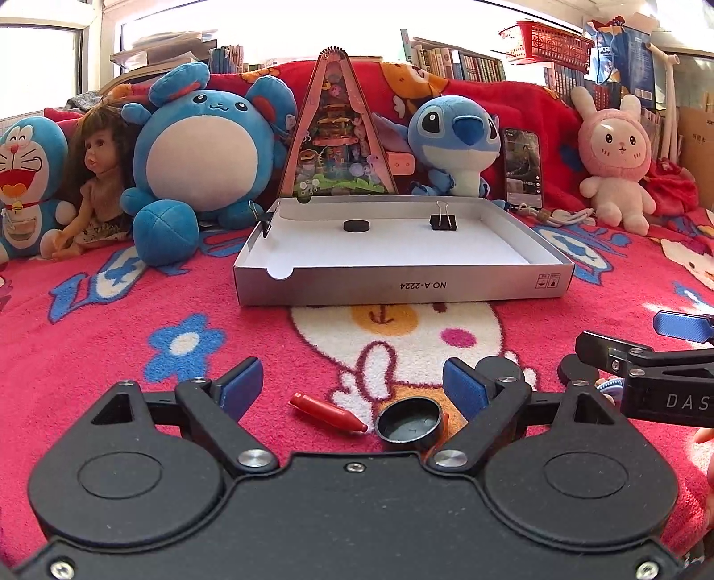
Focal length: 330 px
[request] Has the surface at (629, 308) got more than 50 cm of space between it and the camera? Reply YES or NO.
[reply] NO
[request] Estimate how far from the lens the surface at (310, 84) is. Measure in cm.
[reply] 37.7 cm
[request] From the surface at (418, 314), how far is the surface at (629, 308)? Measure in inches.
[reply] 9.2 in
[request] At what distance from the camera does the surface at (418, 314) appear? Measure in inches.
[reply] 10.1 in
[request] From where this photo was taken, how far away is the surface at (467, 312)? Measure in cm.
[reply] 26.1 cm
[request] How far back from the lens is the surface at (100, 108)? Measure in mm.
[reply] 320 mm
